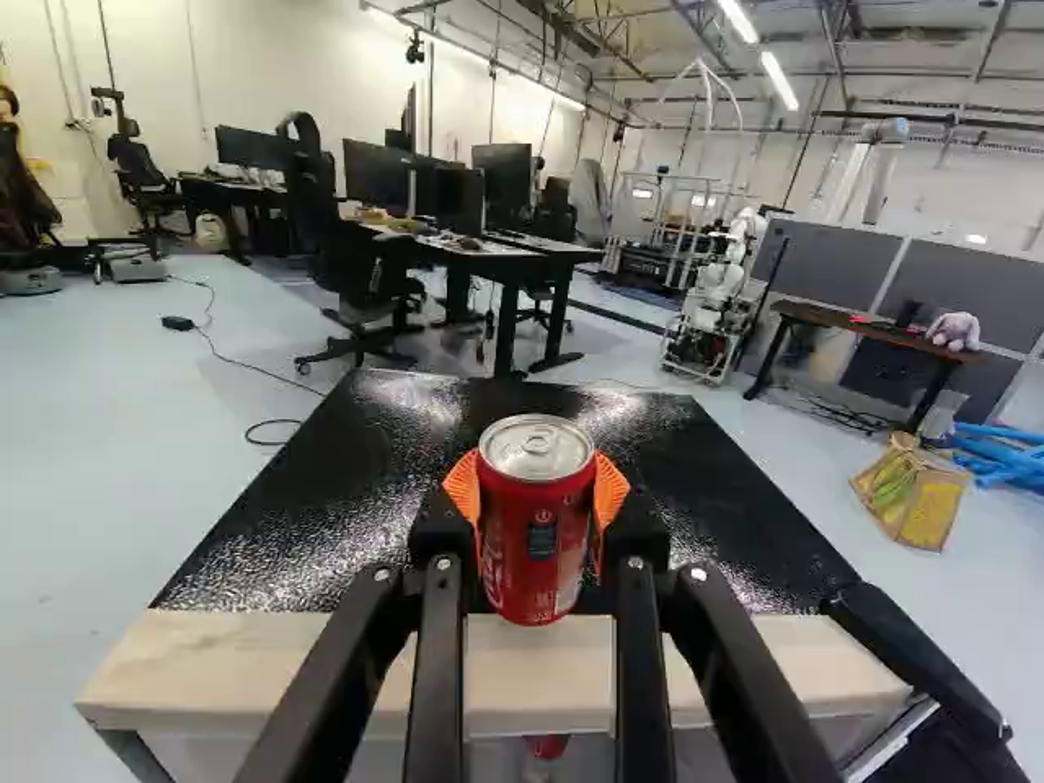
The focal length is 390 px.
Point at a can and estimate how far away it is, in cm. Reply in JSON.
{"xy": [534, 464], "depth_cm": 17.6}
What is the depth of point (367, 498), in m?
0.32
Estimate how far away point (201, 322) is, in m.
2.58
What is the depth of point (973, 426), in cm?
239.7
